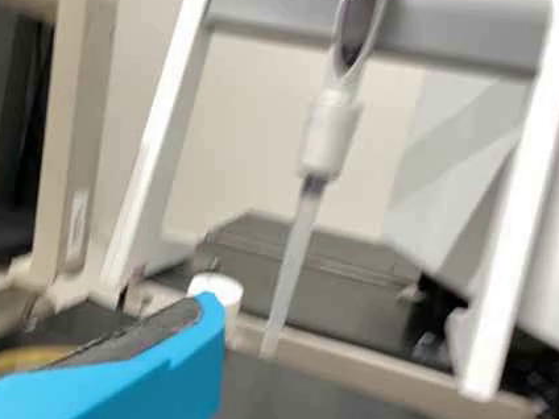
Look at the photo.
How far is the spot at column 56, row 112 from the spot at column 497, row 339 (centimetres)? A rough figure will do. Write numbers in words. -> thirty-three centimetres
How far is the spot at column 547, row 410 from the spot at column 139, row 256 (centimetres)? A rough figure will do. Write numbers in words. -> thirty-one centimetres
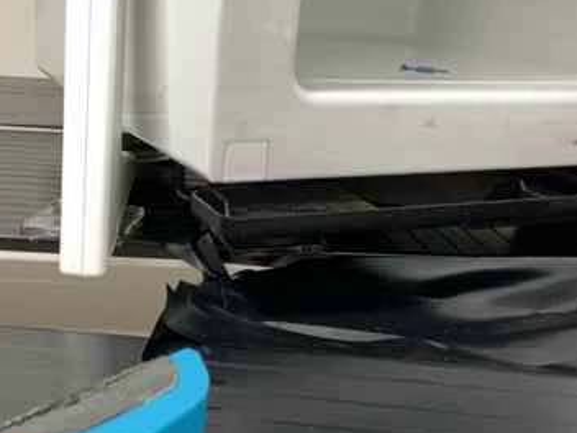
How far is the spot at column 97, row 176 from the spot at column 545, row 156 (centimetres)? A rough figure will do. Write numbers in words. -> eighteen centimetres
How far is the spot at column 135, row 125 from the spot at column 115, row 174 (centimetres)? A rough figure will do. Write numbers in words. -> three centimetres
